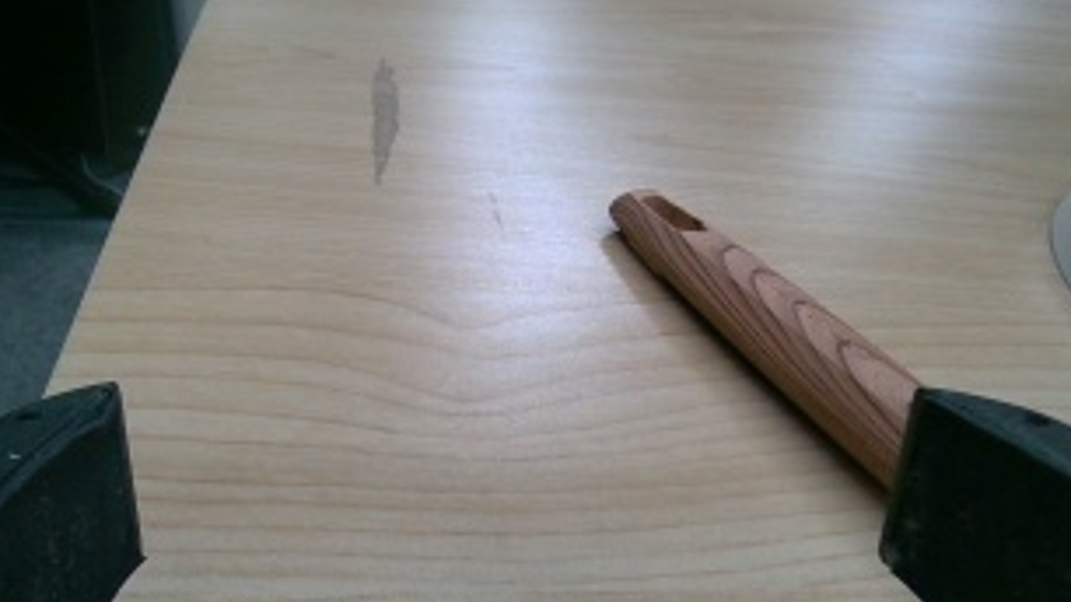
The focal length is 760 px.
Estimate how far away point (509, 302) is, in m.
0.194
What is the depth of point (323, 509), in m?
0.144
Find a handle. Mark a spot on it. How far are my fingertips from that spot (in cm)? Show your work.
Where the fingertips would meet: pixel (498, 412), depth ≈ 11.2 cm
Handle: pixel (834, 372), depth ≈ 16.0 cm
Ahead = object depth − fingertip depth = 16.0 − 11.2 = 4.8 cm
Right of the fingertips ≈ 7.6 cm
Down from the fingertips ≈ -0.8 cm
Straight-line distance = √(ahead² + right² + down²) = √(4.8² + 7.6² + (-0.8)²) = 9.0 cm
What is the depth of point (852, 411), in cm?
15.6
